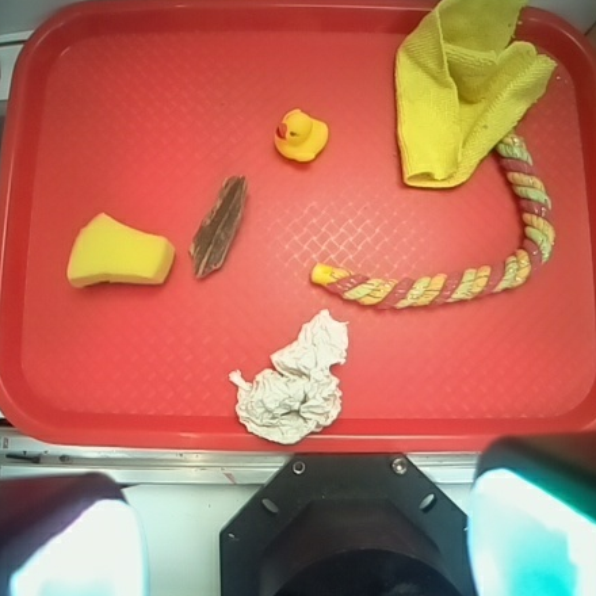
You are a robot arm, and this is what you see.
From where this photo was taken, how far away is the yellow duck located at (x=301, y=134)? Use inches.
10.7 in

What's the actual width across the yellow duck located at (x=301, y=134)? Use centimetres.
3.0 cm

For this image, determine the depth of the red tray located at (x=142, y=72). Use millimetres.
291 mm

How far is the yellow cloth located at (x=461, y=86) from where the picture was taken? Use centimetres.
28.4 cm

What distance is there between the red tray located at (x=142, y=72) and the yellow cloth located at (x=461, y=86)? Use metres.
0.212 m

